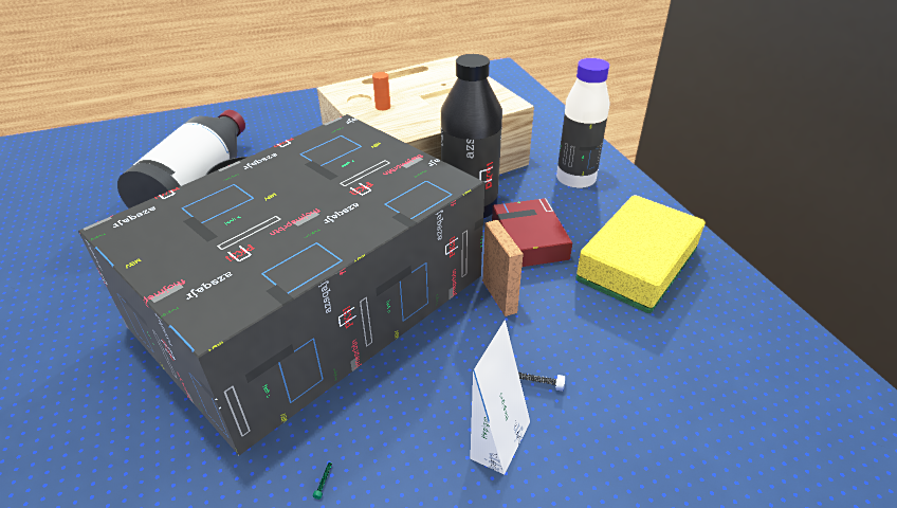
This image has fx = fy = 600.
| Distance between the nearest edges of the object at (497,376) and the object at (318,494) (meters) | 0.09 |
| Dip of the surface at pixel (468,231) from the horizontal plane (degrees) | 90 |
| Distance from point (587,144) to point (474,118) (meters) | 0.14 |
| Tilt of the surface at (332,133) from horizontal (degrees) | 0 |
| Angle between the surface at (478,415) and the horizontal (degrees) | 90 |
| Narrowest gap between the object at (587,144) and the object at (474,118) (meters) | 0.08 |
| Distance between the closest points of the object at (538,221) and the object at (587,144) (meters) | 0.06 |
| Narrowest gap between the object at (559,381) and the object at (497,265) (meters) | 0.06 |
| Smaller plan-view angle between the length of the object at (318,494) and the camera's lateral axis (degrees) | 78 |
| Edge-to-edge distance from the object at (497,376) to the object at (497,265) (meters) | 0.09 |
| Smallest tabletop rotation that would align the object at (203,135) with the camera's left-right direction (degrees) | 76 |
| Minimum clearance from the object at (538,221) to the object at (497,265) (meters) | 0.02 |
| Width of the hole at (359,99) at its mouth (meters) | 0.03 |
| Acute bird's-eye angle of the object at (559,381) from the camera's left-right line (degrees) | 13 |
